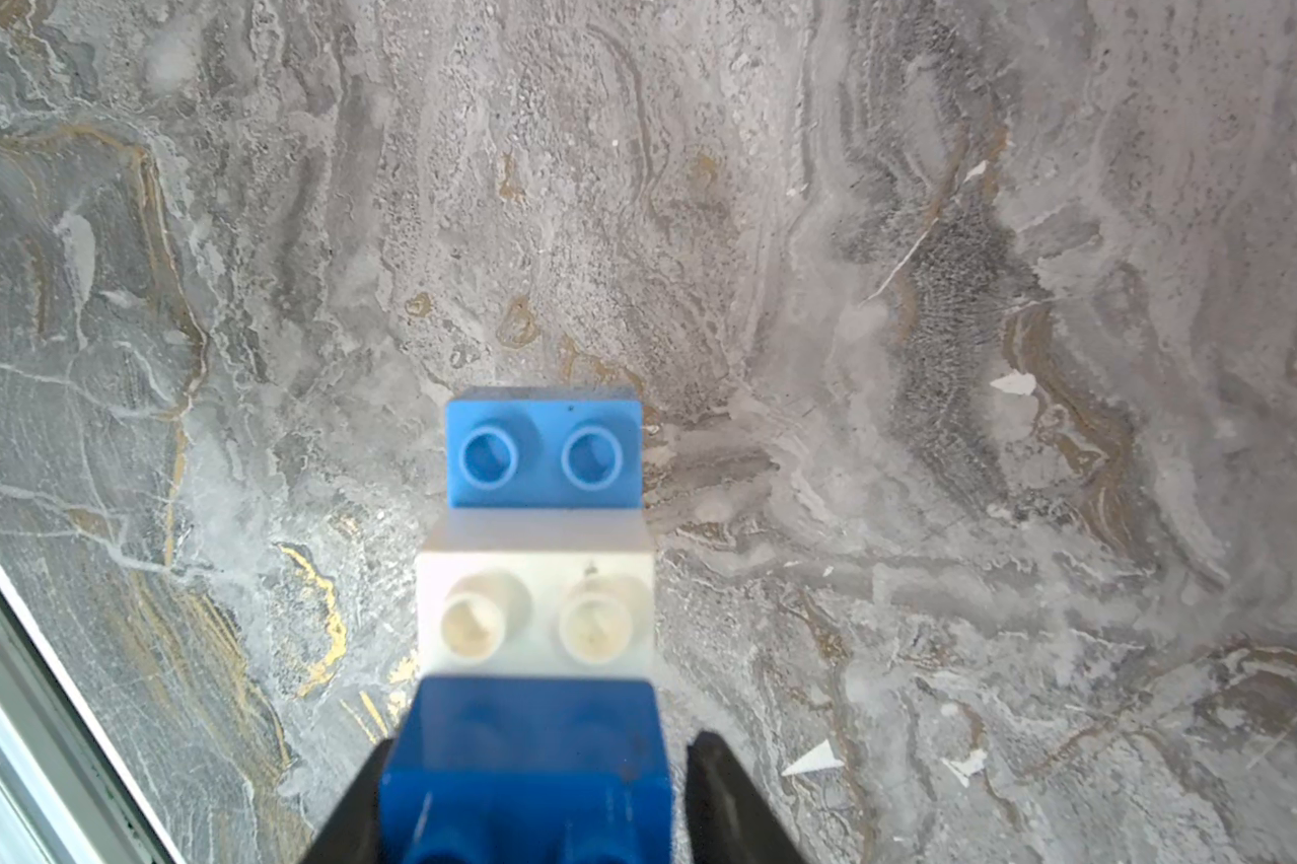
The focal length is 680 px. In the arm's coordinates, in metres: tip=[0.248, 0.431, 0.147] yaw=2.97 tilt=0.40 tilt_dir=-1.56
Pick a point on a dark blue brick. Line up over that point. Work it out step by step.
Dark blue brick: pixel (527, 843)
Spot straight below the gripper: (558, 779)
Error right in the picture ≈ -0.002 m
Error up in the picture ≈ 0.006 m (measured in the arm's xy plane; from this camera angle, the point appears below the landing spot)
Picture right, in the arm's axes = (cos(yaw), sin(yaw)) = (cos(2.97), sin(2.97)) = (-0.985, 0.171)
Picture up, in the arm's axes = (-sin(yaw), cos(yaw)) = (-0.171, -0.985)
Move = error right · picture right + error up · picture up = -0.002 · (-0.985, 0.171) + 0.006 · (-0.171, -0.985) = (0.001, -0.006) m
Target = tip + move = (0.248, 0.431) + (0.001, -0.006) = (0.249, 0.425) m
Distance to move = √(0.001² + (-0.006)²) = 0.006 m
Lined up before moving (within 0.02 m)? 0.006 < 0.02, so yes
